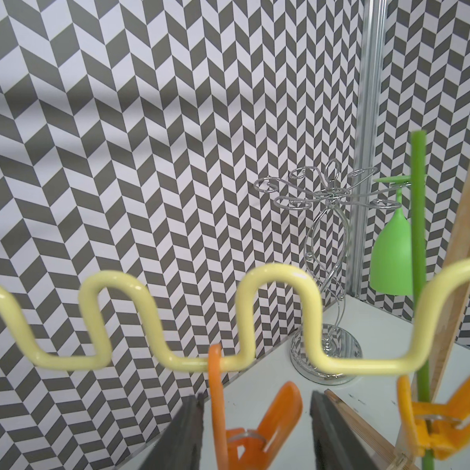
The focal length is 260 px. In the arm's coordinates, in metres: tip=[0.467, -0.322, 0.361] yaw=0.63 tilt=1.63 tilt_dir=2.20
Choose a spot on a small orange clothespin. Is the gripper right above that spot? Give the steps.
Small orange clothespin: at (261, 441)
Where the gripper would land: (248, 437)
Error right in the picture ≈ 0.004 m
Error up in the picture ≈ 0.001 m
Picture right, in the arm's axes = (cos(yaw), sin(yaw)) = (cos(0.63), sin(0.63)) = (0.808, 0.589)
Picture up, in the arm's axes = (-sin(yaw), cos(yaw)) = (-0.589, 0.808)
Move = error right × picture right + error up × picture up = 0.004 × (0.808, 0.589) + 0.001 × (-0.589, 0.808) = (0.003, 0.003) m
New position = tip + move = (0.467, -0.322) + (0.003, 0.003) = (0.470, -0.319) m
Distance to move = √(0.003² + 0.003²) = 0.004 m
Lined up (within 0.02 m)? 0.004 < 0.02, so yes
